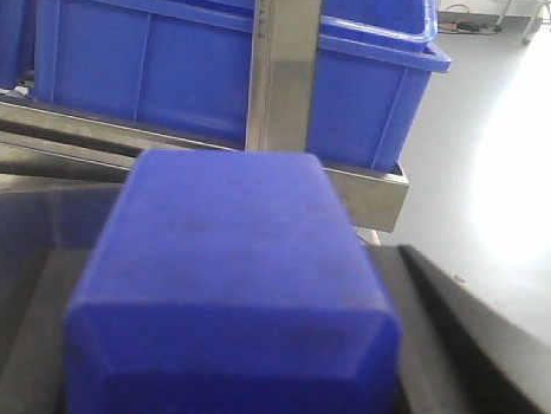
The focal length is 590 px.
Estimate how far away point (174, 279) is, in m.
0.077
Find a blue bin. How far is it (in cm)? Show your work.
Pixel: (229, 309)
Endpoints: (75, 290), (384, 290)
Size in pixels = 384 - 75 = 309 px
True size ≈ 3.9 cm
Distance from the camera = focal length * true size / size in pixels = 590 * 3.9 / 309 = 7.4 cm
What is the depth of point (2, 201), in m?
0.592
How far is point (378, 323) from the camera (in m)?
0.071
